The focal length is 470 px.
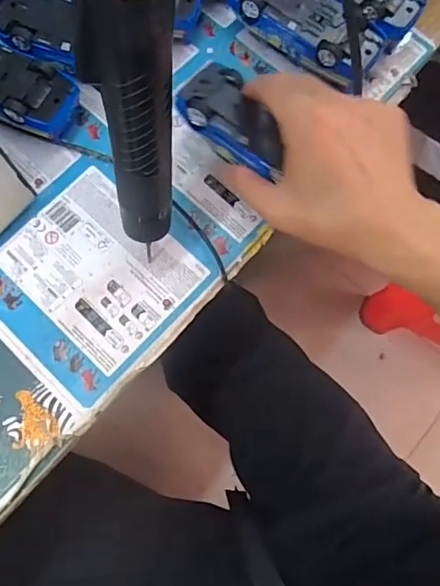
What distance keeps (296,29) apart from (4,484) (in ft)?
1.32

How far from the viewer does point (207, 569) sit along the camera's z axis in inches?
24.72

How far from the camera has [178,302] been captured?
358mm

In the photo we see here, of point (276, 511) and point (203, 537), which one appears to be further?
point (203, 537)

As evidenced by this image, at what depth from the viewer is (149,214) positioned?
29.4 centimetres

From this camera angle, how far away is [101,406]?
33.9 centimetres

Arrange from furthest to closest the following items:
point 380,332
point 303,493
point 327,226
point 380,332, point 303,493, point 327,226

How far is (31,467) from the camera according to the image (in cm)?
32.7

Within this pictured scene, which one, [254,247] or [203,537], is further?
[203,537]

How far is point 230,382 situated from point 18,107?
35.6cm

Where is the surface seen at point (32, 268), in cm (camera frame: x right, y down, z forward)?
(-14.5, -1.9, 36.1)

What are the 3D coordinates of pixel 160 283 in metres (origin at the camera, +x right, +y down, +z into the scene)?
(-0.045, -0.007, 0.362)

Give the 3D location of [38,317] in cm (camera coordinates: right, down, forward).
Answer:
(-13.7, 1.8, 35.4)

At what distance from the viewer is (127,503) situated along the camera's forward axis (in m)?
0.66

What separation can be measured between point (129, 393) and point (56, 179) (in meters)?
0.42

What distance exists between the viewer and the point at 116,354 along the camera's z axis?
1.144 feet

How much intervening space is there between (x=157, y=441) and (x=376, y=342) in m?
0.64

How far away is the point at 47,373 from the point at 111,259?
0.10m

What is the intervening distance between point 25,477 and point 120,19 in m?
0.29

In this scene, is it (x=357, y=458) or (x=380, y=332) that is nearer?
(x=357, y=458)

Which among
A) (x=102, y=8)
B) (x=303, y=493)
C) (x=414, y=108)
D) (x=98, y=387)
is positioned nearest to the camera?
(x=102, y=8)

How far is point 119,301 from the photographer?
0.36m

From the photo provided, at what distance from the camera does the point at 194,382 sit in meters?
0.60
